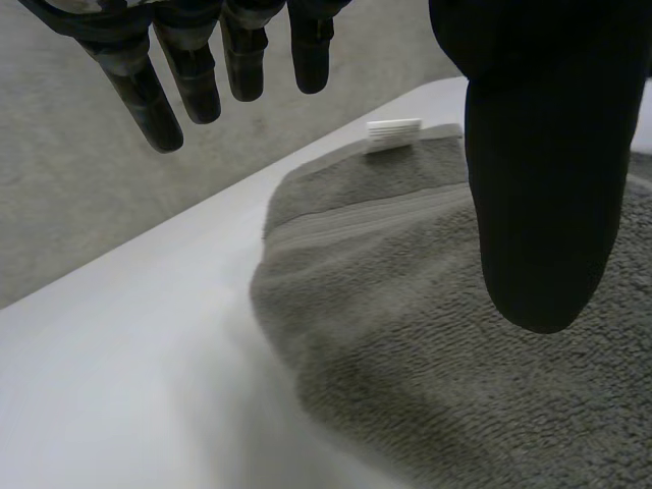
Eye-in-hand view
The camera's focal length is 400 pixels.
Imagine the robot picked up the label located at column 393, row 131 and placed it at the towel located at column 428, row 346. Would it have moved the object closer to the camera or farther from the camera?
Closer
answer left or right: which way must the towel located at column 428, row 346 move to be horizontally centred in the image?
Left
